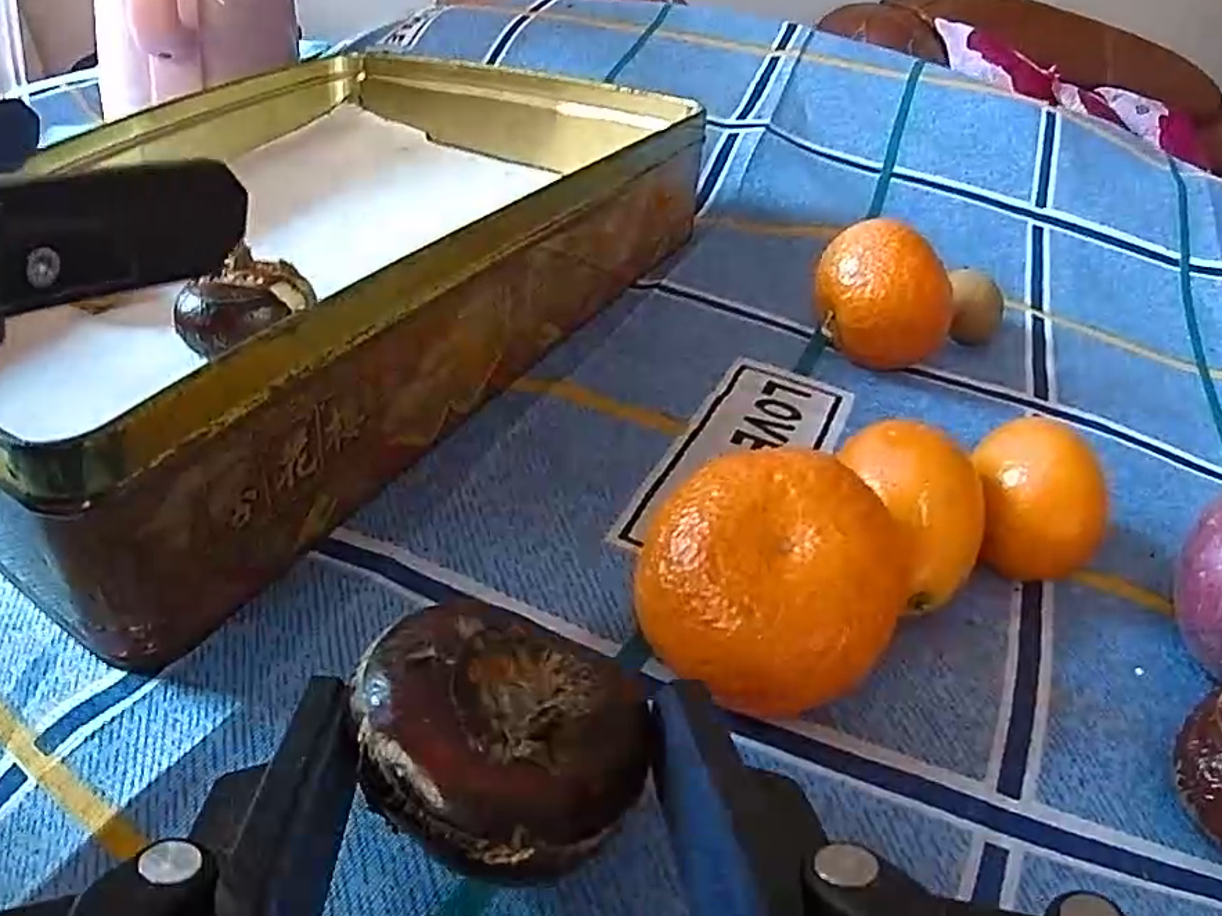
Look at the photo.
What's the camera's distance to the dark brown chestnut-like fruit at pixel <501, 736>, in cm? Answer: ~10.2 cm
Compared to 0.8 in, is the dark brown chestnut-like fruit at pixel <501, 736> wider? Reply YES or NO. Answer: YES
